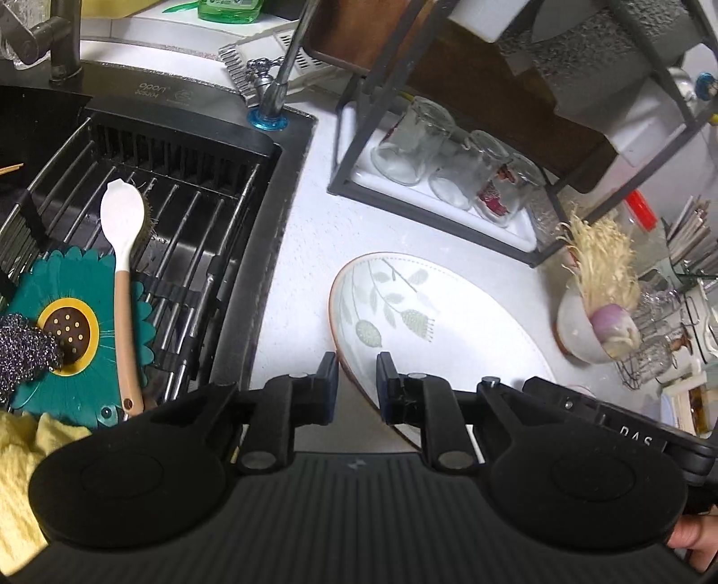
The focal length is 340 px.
### What's the spatial distance between the white spoon at (121, 216) and the white bowl at (579, 333)? Round it.
Around 48 centimeters, point to point.

### hey which is further back, the white bowl at (579, 333) or the white spoon at (121, 216)
The white bowl is the farther one.

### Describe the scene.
A black gripper reaches over a white kitchen counter toward a plate with a leaf pattern. On the left is a dark sink with a rack holding a teal flower-shaped mat and a spoon with a wooden handle. Glasses on a metal shelf and a bowl with an onion are further back.

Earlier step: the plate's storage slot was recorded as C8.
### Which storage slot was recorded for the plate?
Slot C8.

### If I'm looking through this camera, how far away is the surface at (199, 33)? Round it.
Somewhere near 31 centimeters.

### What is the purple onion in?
The purple onion is in a white bowl.

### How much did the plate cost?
The photo can't show what the plate cost.

